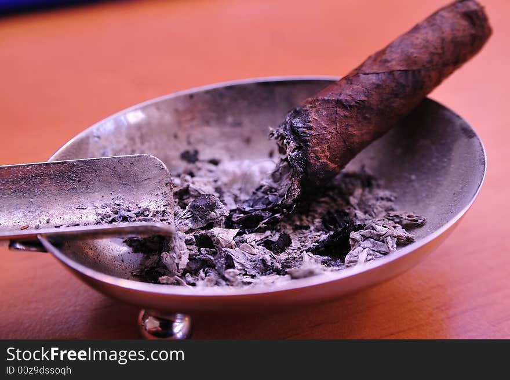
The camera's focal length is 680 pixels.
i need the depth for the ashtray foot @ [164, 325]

Around 13.4 cm.

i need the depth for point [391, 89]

Around 15.2 cm.

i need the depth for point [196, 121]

Around 17.7 cm.

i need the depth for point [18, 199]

Around 13.7 cm.

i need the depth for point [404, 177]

Around 16.4 cm.

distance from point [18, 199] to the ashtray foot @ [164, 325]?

Around 3.9 cm.

